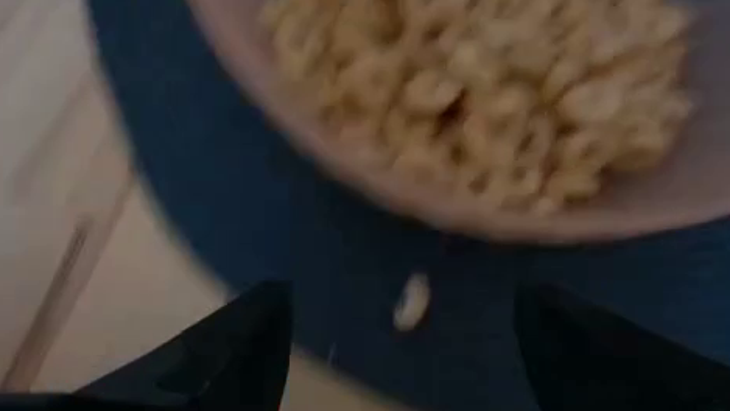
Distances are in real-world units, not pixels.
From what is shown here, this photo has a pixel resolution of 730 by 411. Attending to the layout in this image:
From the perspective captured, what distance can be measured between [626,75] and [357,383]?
11.6cm

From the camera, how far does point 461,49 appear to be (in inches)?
5.23

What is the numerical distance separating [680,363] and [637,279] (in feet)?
0.321

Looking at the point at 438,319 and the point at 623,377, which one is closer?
the point at 623,377

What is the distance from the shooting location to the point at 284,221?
159 millimetres

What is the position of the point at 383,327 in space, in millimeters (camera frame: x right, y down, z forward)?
(6, 37, 150)

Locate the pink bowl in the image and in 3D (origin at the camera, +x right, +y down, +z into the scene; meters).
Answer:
(489, 73), at (0.033, -0.035, 0.133)

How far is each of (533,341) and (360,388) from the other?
0.214 feet

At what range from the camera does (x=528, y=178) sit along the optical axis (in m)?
0.138

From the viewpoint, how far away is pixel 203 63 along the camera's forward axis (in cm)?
17.5

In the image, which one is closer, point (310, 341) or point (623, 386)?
point (623, 386)

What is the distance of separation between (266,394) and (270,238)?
0.249 ft

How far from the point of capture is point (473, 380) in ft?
0.479

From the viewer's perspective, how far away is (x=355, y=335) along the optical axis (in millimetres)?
149

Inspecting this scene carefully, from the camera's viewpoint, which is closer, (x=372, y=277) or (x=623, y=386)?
(x=623, y=386)

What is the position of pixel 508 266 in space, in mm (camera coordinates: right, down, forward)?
(44, 19, 156)

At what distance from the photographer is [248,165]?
16.4 centimetres

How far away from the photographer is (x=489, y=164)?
137 millimetres
